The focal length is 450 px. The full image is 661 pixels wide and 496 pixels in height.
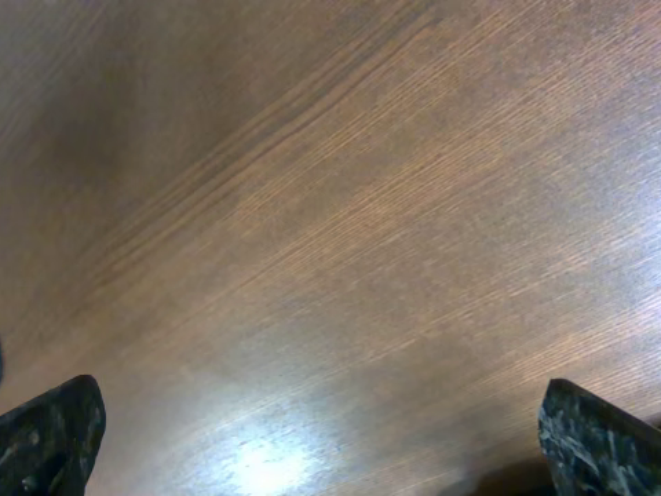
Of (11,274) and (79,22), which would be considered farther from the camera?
(11,274)

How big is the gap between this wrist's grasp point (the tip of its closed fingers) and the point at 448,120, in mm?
248

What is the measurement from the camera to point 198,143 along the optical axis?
35.8 cm

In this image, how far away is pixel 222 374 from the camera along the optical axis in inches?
16.02

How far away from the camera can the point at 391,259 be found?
33.2 cm

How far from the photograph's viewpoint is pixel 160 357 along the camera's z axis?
0.42 meters

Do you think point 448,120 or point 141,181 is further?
point 141,181

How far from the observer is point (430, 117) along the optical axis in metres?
0.30

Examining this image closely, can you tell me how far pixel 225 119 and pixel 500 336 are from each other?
26.2 centimetres

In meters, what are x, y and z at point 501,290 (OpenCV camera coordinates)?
(0.119, 0.029, 0.313)

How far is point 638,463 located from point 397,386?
0.974ft

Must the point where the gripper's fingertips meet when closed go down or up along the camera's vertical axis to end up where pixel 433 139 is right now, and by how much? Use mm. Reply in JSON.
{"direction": "up", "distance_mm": 107}

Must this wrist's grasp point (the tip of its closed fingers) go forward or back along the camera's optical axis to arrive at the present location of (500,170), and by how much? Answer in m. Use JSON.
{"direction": "forward", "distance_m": 0.200}

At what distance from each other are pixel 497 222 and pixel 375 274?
0.10 metres

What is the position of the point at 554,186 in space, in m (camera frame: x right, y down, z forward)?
(0.143, -0.039, 0.287)

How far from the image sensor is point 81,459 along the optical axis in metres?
0.09

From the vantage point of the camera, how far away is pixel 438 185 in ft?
1.01

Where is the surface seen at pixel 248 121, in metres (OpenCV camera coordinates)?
(-0.063, -0.096, 0.341)

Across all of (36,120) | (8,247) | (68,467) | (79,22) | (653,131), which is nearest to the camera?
(68,467)

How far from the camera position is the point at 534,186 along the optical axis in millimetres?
291

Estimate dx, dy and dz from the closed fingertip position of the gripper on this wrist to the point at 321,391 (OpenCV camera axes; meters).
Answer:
(-0.006, 0.087, 0.284)

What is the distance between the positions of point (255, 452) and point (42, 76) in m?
0.39

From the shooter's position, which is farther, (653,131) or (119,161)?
(119,161)

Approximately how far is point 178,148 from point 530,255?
0.28 m

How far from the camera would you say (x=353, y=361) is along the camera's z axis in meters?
0.36

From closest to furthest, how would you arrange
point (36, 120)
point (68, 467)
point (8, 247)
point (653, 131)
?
point (68, 467) → point (653, 131) → point (36, 120) → point (8, 247)

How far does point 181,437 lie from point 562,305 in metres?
0.37
